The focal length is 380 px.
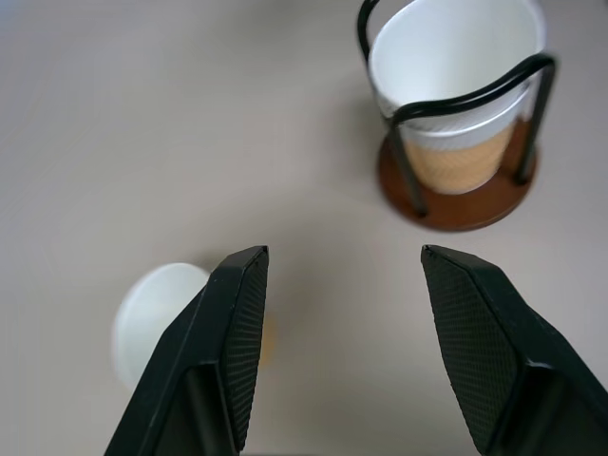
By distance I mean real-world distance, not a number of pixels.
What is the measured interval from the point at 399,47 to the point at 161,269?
0.19m

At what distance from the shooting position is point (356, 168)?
0.29m

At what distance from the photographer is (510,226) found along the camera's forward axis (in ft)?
0.79

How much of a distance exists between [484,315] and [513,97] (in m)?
0.13

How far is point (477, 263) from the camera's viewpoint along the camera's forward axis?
79 millimetres

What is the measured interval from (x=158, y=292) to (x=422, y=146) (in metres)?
0.18

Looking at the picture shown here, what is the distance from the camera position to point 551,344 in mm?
61

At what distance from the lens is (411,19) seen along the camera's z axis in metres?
0.19

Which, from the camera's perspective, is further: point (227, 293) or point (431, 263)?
point (431, 263)

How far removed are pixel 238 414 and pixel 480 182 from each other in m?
0.22

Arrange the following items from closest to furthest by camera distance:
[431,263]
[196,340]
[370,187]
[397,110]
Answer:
[196,340], [431,263], [397,110], [370,187]

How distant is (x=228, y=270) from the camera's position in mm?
78

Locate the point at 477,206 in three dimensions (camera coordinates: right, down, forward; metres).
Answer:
(0.115, -0.015, 0.247)

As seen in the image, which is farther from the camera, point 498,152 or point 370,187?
point 370,187

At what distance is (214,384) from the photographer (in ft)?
0.20

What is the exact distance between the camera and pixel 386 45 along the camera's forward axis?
19.4 cm

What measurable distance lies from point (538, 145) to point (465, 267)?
0.22 m

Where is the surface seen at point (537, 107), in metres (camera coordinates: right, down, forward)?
(0.122, -0.064, 0.194)

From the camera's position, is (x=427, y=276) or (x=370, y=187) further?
(x=370, y=187)

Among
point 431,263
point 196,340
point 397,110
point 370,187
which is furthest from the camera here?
point 370,187

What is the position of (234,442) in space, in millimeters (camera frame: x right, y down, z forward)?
(-13, 40, 69)

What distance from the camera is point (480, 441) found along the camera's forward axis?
71 mm
